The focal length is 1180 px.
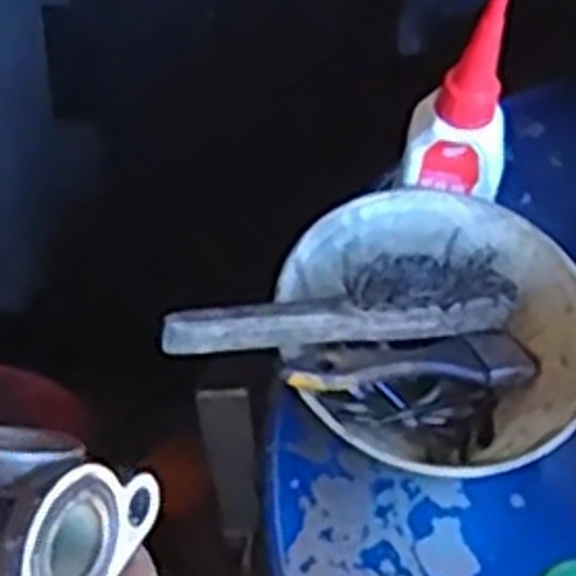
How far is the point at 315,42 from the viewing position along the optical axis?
88.4 cm

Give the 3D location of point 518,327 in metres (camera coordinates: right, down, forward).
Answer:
(0.118, 0.020, 0.618)

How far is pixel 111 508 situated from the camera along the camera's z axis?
20.9cm

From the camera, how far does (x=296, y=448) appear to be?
0.595m

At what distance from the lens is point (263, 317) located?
54.0 centimetres

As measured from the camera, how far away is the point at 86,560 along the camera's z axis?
8.22 inches

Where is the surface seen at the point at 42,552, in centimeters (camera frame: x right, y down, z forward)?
(-4.0, 4.3, 19.5)

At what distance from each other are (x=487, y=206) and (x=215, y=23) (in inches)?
12.38

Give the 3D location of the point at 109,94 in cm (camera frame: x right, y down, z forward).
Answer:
(-13.4, -14.5, 87.2)

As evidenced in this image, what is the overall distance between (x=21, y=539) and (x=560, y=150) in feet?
1.946

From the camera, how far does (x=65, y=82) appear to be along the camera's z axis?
0.854 m

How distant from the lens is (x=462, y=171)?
0.605m

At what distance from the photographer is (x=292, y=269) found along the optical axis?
1.910ft

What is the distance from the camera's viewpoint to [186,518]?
1150 millimetres
